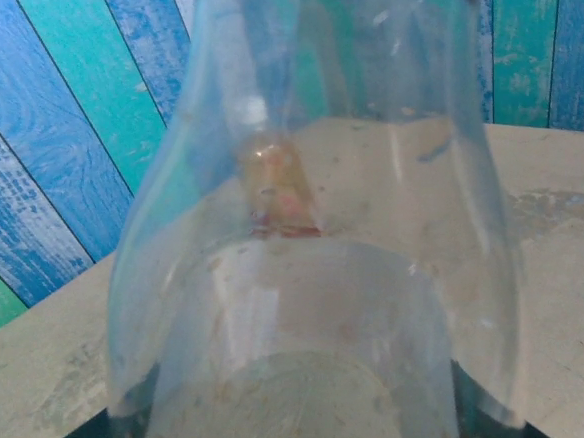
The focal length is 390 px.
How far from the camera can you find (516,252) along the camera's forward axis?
36.6 centimetres

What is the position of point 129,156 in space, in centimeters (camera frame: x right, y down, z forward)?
(-23.5, -9.1, 56.8)

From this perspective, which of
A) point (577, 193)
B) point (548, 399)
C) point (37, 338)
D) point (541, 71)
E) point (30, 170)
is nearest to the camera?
point (548, 399)

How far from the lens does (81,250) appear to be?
1.807 ft

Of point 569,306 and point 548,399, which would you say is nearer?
point 548,399

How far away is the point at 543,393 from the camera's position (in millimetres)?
261

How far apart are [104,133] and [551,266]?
1.809 ft

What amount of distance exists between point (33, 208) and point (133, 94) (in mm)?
200

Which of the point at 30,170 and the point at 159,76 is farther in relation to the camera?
the point at 159,76

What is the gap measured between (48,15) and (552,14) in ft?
2.07

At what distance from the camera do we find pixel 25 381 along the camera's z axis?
0.40m

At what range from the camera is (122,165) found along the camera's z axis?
564 mm

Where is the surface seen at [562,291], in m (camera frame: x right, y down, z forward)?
(0.227, 0.061, 0.319)

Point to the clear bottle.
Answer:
(311, 302)

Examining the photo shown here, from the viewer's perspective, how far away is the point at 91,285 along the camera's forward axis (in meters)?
0.51

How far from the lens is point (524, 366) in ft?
0.91

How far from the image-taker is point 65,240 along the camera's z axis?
53.4 centimetres

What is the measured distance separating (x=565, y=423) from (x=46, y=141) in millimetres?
589
